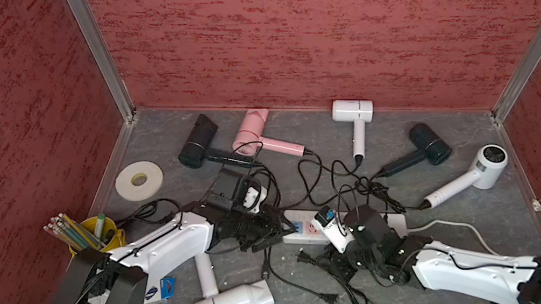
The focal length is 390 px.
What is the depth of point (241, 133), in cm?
110.4
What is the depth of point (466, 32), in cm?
104.3
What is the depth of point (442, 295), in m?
0.878
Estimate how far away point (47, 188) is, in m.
0.868
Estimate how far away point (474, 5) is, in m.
0.985
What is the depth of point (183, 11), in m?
0.998
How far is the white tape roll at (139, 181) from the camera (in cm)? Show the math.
Edge pixels: (116, 181), (162, 181)
Actual span: about 12.2 cm
Apparent span = 162 - 116 = 46 px
Depth = focal length * actual span / apparent span = 390 * 12.2 / 46 = 103.4 cm
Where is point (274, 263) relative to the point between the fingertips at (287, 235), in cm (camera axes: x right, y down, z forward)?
-3.3, 7.7, 4.6
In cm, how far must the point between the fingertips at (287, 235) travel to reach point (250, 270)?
12.8
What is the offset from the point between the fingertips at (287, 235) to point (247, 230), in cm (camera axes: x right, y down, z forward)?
-7.7, -3.4, -10.6
